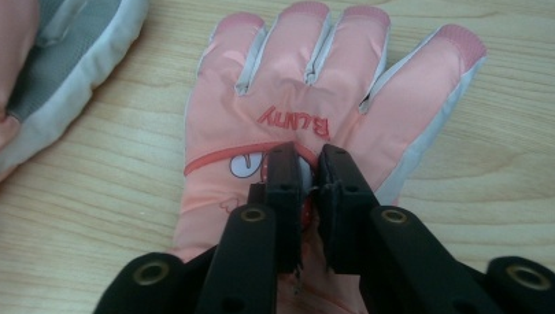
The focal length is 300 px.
Prompt: Work out how far pixel [474, 163] is from the camera's viewpoint. Use cm.
Response: 15.3cm

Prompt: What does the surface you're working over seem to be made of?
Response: Wood, or a wood-look laminate

Prompt: Which has the larger distance to the camera, pixel [277, 209] or the pink glove near [315, 95]?
Response: the pink glove near [315, 95]

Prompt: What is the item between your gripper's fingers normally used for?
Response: Keeping a hand warm

Prompt: From the camera, how far is pixel [181, 66] in cm?
Response: 16.3cm

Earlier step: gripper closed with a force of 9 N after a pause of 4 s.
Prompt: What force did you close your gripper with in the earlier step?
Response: I closed my gripper with a force of 9 N.

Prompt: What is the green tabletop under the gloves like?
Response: It isn't green; it's pale wood-coloured.

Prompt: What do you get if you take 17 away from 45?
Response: Taking 17 away from 45 leaves 28.

Prompt: What's the spatial distance between pixel [474, 163] and the pink glove near [315, 95] in cm?
Response: 9.5cm

